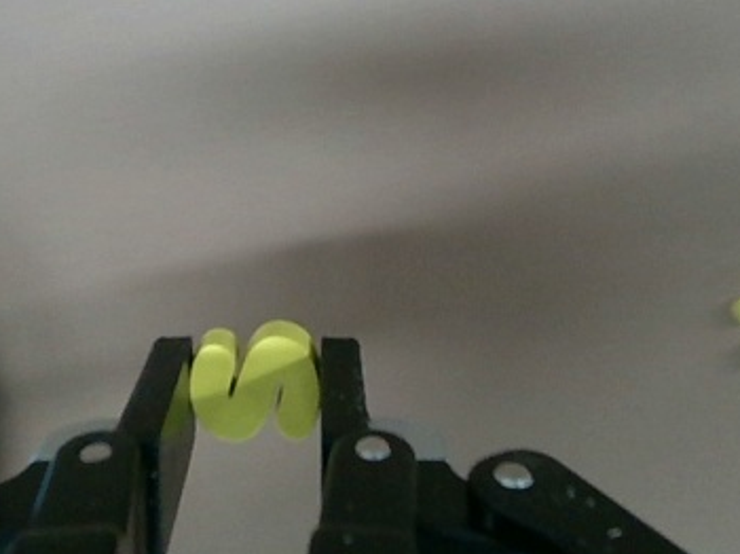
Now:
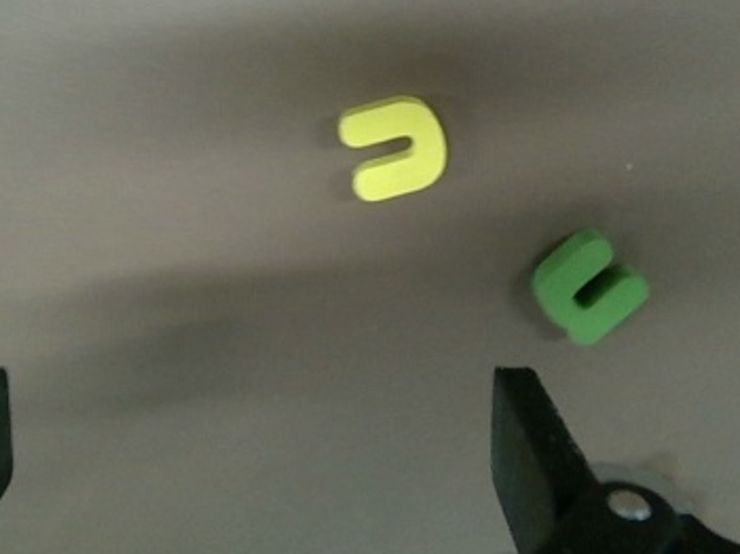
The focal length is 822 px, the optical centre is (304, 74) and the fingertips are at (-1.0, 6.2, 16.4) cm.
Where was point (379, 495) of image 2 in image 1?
out of view
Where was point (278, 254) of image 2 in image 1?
[682, 421]
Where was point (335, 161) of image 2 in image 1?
[734, 340]
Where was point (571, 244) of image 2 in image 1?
out of view
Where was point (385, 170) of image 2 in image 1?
out of view
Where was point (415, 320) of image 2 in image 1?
out of view
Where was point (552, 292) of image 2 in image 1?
out of view
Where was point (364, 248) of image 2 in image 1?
out of view
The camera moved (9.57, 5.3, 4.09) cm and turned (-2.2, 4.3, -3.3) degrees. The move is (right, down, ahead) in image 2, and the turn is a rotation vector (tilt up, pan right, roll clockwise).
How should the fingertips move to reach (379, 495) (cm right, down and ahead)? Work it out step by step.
Same point in image 1: out of view, so can't triangulate
Depth by eye: about 22.8 cm
Right of the camera = (x - centre x) * depth / focal length = (379 - 304) * 22.8 / 822 = 2.1 cm
Down from the camera = (y - centre y) * depth / focal length = (495 - 74) * 22.8 / 822 = 11.7 cm
Offset = (right, down, depth) - fingertips = (2.1, 11.7, 22.8) - (-1.0, 6.2, 16.4) = (3.1, 5.5, 6.4) cm
Is that point where the fingertips would close? no
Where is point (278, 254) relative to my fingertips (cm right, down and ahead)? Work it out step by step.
Same point in image 1: (682, 421)
Lens distortion: small
With the camera's turn undone = (682, 421) rotated by (2.2, -4.3, 3.3) degrees = (586, 393)
Parallax in x = 586 - 278 = 308 px
Pixels from centre = 586 - 304 = 282 px
Depth = (focal length * move right - pixels from centre * move ahead) / parallax = (822 * 9.57 - 282 * 4.09) / 308 = (7866.54 - 1153.38) / 308 = 6713.16 / 308 = 21.8 cm
Right of the camera = (x - centre x) * depth / focal length = (278 - 304) * 21.8 / 822 = -0.7 cm
Down from the camera = (y - centre y) * depth / focal length = (254 - 74) * 21.8 / 822 = 4.8 cm
Offset = (right, down, depth) - fingertips = (-0.7, 4.8, 21.8) - (-1.0, 6.2, 16.4) = (0.3, -1.4, 5.4) cm
Is that point where the fingertips would close? no
